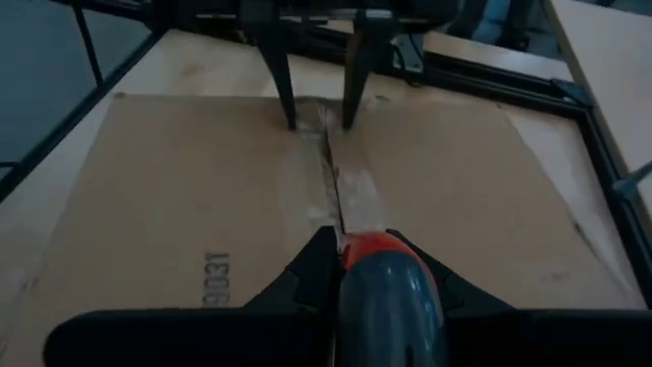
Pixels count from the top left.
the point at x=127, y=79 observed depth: 494mm.
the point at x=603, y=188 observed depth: 475mm.
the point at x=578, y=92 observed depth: 580mm.
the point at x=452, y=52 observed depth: 650mm.
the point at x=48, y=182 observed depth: 375mm.
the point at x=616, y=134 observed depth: 552mm.
